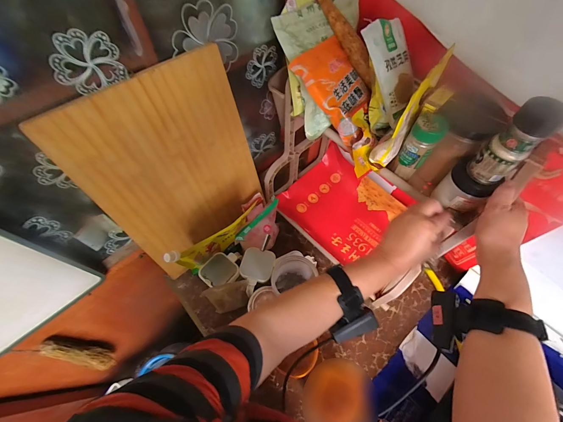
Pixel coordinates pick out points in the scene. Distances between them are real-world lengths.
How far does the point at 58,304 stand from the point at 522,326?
0.81 meters

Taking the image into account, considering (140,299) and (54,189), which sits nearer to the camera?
(54,189)

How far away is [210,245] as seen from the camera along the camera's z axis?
62.9 centimetres

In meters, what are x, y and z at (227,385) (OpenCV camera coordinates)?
(-0.054, 0.174, 0.260)

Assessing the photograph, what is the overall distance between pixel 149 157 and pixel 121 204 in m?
0.10

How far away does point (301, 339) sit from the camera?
1.169 feet

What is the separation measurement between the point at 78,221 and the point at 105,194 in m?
0.12

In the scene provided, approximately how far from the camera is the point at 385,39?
15.43 inches

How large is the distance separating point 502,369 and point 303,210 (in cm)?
55.6

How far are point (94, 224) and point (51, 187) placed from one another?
0.12m

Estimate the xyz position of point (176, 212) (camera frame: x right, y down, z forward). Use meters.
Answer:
(-0.229, 0.004, 0.575)

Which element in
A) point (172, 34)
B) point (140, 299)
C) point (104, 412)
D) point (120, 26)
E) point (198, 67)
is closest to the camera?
point (104, 412)

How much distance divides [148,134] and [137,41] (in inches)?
5.36

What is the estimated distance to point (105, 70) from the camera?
1.241ft

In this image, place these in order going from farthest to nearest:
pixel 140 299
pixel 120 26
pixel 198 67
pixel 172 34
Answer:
pixel 140 299
pixel 198 67
pixel 172 34
pixel 120 26

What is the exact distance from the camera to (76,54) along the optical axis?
0.34m

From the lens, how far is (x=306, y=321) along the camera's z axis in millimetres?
356

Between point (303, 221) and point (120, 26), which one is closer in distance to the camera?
point (120, 26)

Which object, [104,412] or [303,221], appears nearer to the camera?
[104,412]

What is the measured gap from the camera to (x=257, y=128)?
718 mm

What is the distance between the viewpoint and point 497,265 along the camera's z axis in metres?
0.30

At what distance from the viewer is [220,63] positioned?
47.6 cm

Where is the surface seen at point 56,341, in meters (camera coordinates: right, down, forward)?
(-0.587, 0.340, 0.683)
